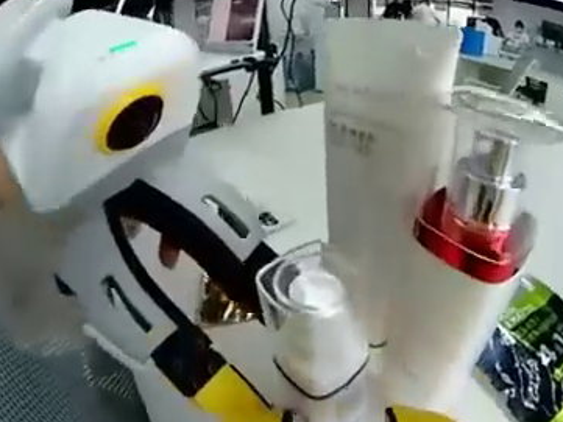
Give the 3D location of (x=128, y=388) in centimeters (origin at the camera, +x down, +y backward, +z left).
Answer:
(11.5, -18.6, 11.2)

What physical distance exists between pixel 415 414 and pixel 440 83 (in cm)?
11.1

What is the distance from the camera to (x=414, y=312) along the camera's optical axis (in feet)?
0.358

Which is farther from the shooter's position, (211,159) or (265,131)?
(265,131)

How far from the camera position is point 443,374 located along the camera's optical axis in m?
0.113

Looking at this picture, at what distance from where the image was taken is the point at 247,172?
0.438 metres

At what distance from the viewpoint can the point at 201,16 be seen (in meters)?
4.319

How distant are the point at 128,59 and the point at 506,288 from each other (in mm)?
132

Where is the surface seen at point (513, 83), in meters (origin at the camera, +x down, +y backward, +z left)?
(-0.862, -1.545, -1.351)

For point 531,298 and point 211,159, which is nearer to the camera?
point 531,298

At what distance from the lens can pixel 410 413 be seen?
0.301 feet

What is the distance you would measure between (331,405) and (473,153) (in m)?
0.103

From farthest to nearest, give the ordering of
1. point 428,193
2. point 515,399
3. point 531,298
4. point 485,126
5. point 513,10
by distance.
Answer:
point 513,10
point 531,298
point 515,399
point 428,193
point 485,126

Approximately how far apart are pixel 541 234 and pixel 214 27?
0.836 meters

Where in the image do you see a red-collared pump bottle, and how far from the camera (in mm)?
(487, 209), 80 mm

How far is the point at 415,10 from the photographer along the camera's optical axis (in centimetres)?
344.4

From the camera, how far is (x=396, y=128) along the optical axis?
0.341ft

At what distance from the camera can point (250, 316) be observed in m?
0.227

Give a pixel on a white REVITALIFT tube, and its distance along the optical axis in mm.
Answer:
(378, 154), 113 mm
